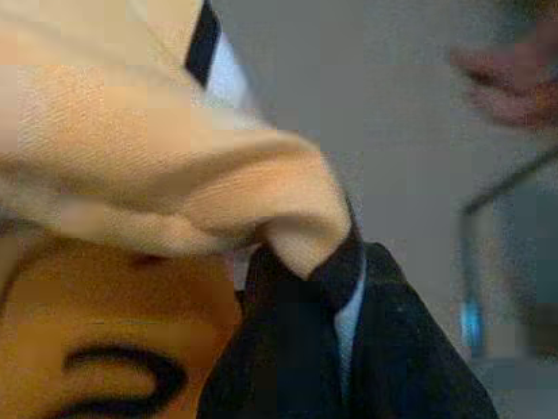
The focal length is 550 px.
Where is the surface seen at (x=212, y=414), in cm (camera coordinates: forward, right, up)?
(6.3, -0.8, -2.4)

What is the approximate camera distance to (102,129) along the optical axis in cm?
6.6

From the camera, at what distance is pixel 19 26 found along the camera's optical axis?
0.070 meters

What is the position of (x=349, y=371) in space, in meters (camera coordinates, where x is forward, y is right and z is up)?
(0.068, 0.009, -0.020)

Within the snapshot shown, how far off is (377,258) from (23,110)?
0.048 metres

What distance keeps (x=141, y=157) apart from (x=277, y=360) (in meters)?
0.029

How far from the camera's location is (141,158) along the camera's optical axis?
0.068 m

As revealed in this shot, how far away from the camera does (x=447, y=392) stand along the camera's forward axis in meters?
0.061

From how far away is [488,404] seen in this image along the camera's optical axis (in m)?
0.064

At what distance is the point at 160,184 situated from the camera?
0.070m

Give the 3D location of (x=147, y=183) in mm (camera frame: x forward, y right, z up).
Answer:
(70, -17, 3)

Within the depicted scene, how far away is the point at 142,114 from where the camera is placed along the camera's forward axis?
0.219ft

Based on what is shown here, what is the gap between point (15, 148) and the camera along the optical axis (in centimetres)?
6.7

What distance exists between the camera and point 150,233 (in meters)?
0.075

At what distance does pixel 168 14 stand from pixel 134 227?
6.4 cm
